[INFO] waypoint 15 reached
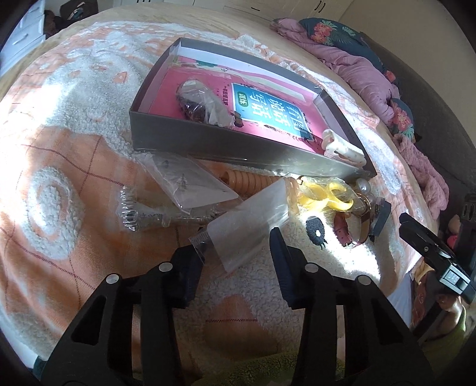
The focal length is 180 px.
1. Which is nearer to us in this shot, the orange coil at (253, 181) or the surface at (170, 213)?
the surface at (170, 213)
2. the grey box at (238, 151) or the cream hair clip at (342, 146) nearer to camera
the grey box
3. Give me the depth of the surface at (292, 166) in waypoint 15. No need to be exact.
7 inches
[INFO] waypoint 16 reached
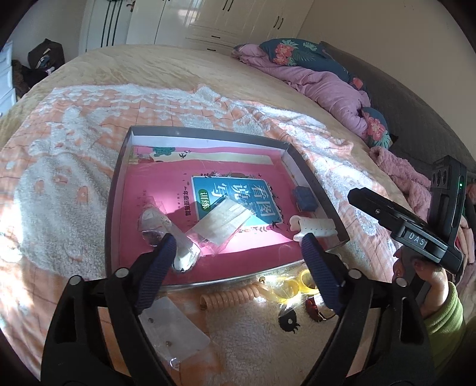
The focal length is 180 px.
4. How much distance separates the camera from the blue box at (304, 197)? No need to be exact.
11 inches
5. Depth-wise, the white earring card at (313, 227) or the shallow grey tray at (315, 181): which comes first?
the white earring card
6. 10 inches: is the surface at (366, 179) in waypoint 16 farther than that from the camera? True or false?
true
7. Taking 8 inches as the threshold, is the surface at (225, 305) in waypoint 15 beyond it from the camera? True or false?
false
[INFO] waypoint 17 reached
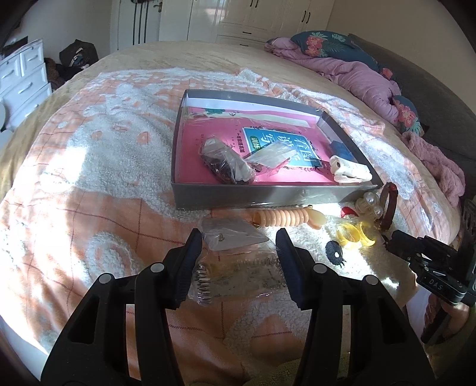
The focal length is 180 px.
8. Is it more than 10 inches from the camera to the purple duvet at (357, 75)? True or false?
true
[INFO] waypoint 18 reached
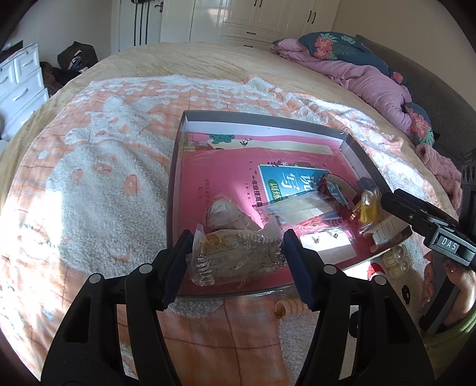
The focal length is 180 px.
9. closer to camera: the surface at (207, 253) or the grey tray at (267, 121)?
the surface at (207, 253)
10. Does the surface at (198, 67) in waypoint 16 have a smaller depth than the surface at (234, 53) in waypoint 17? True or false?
true
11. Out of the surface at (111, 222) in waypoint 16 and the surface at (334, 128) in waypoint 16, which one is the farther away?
the surface at (334, 128) in waypoint 16
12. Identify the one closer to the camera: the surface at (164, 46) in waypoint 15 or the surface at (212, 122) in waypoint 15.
the surface at (212, 122) in waypoint 15
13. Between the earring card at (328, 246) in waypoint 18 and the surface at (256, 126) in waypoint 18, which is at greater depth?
the surface at (256, 126) in waypoint 18
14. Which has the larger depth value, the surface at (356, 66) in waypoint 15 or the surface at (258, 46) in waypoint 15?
the surface at (356, 66) in waypoint 15
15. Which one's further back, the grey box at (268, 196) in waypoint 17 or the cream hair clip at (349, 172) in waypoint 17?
the cream hair clip
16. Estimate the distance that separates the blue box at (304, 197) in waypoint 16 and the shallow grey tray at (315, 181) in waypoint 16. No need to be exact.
2 inches
